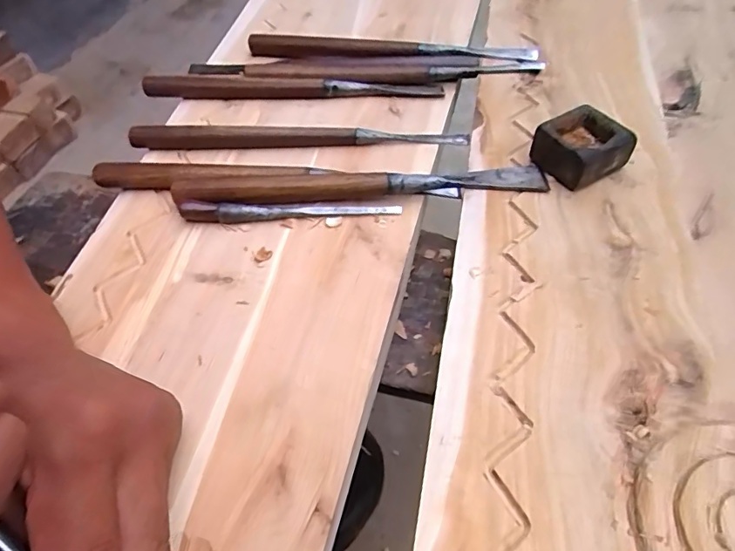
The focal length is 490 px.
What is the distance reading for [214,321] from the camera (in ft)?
0.93

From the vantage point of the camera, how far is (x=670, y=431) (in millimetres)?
229

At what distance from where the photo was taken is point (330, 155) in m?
0.39

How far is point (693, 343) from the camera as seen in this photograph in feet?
0.83

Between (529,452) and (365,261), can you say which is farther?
(365,261)

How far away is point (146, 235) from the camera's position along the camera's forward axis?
1.060 feet

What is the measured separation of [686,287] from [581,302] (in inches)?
2.35

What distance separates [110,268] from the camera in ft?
1.02

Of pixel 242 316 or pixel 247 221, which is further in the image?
pixel 247 221

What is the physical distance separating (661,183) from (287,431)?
28.9 cm

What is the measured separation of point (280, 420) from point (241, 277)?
0.10 m

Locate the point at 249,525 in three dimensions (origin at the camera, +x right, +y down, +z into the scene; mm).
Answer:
(-52, 111, 216)

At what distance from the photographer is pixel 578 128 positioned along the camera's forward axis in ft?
1.10

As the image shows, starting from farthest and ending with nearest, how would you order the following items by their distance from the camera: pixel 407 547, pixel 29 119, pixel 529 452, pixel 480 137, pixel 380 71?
pixel 29 119
pixel 407 547
pixel 380 71
pixel 480 137
pixel 529 452

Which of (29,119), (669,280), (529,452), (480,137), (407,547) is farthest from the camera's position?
(29,119)

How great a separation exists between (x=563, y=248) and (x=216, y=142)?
0.857 feet

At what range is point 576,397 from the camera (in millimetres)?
238

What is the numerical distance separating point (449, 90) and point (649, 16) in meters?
0.23

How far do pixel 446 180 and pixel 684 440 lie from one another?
199 millimetres

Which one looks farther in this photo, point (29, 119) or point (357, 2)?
point (29, 119)

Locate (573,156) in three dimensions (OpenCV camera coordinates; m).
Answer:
(0.133, -0.077, 0.316)

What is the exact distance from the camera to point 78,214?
44.0 cm

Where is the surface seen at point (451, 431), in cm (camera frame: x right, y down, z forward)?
(4.0, 7.4, 23.2)
